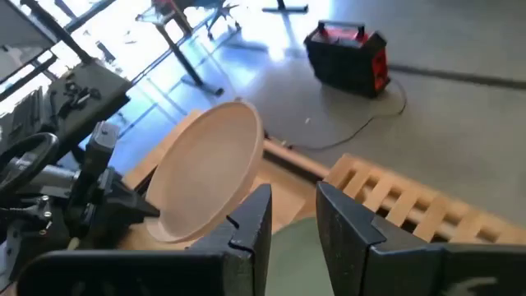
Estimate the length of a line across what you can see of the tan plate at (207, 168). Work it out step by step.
True span: about 18.3 cm
Opposite edges: (156, 238), (255, 110)
Span in the image = sqrt((255 - 156)^2 + (238 - 110)^2) = 162 px
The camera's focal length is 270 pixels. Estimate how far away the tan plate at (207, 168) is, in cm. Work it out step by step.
Distance = focal length * true span / span in the image = 270 * 18.3 / 162 = 30.5 cm
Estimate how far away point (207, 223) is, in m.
0.257
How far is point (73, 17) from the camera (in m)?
2.551
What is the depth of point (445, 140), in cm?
137.4
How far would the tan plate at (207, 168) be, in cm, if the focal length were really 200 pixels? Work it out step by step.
Distance = focal length * true span / span in the image = 200 * 18.3 / 162 = 22.6 cm
